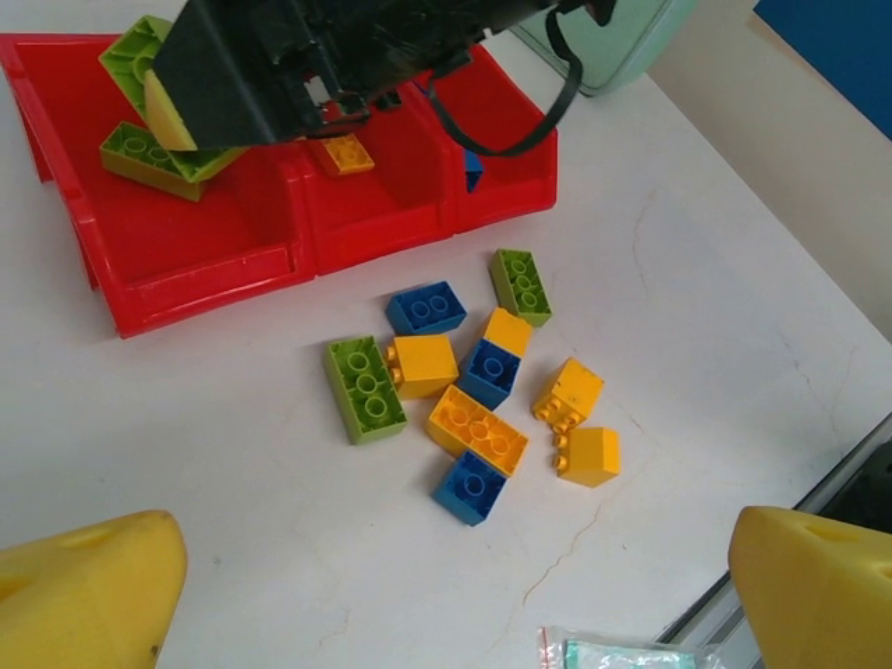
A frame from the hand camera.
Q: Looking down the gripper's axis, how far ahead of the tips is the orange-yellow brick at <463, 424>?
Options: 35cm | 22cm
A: 22cm
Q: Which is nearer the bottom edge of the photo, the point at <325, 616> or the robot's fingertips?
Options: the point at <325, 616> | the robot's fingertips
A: the point at <325, 616>
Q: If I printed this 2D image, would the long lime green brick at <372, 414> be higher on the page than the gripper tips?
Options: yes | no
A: yes
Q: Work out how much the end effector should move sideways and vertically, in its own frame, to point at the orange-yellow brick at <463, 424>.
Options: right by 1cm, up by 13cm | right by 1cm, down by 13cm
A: right by 1cm, down by 13cm
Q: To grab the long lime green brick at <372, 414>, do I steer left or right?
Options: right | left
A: left
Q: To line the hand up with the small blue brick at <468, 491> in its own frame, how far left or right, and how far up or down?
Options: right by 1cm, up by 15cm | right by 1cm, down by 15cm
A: right by 1cm, down by 15cm
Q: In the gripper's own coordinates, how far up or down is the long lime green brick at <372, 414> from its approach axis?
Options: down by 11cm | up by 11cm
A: down by 11cm
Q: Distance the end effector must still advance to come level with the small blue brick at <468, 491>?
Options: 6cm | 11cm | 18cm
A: 18cm
